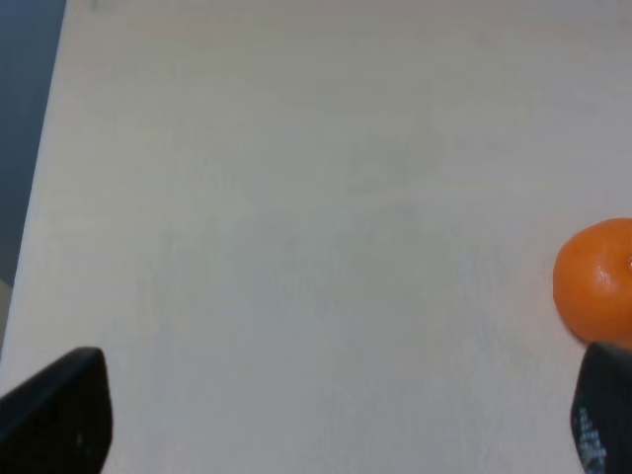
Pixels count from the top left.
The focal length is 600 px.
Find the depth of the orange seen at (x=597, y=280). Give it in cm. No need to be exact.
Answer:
34 centimeters.
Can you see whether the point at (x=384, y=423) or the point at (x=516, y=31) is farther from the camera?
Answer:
The point at (x=516, y=31).
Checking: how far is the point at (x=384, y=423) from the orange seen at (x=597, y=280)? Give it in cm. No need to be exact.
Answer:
14 centimeters.
